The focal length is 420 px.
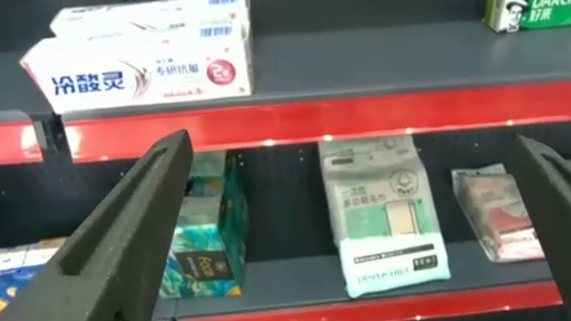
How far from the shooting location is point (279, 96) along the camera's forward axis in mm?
411

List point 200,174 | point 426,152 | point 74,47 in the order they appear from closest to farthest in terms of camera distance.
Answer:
point 74,47 → point 200,174 → point 426,152

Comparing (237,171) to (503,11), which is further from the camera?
(237,171)

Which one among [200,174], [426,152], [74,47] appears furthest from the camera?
[426,152]

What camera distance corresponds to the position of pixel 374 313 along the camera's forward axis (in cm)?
68.2

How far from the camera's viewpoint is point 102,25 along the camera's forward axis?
447 millimetres

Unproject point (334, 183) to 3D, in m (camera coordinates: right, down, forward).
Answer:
(0.088, 0.042, 0.746)

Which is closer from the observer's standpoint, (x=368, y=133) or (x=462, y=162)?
(x=368, y=133)

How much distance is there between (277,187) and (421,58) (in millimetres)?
498

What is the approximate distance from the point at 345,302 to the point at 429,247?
16.7cm

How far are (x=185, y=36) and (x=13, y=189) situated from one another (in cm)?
65.7

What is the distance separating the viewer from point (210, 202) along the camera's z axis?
611mm

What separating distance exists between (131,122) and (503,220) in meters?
0.635

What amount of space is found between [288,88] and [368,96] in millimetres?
79

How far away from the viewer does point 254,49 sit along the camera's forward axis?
49.2 centimetres

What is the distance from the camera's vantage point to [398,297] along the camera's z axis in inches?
26.40

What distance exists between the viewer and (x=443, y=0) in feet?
1.794

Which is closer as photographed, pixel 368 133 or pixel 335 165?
pixel 368 133

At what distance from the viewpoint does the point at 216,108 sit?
1.360 ft

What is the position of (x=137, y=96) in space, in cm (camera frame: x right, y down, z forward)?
(-14.1, -6.1, 41.9)

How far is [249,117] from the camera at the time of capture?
415 millimetres

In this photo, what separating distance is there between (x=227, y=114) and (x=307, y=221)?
0.444 m

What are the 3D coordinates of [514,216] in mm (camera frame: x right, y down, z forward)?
(414, 103, 730)
